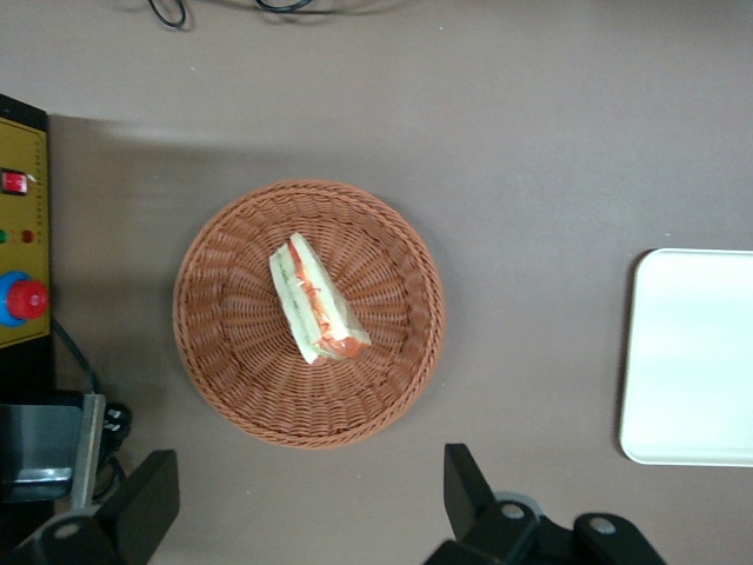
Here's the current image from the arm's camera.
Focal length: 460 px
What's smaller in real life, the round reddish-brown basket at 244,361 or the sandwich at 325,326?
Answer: the sandwich
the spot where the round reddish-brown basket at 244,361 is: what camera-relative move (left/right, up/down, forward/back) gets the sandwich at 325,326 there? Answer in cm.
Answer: left: 11.0 centimetres, down: 5.2 centimetres and forward: 11.6 centimetres
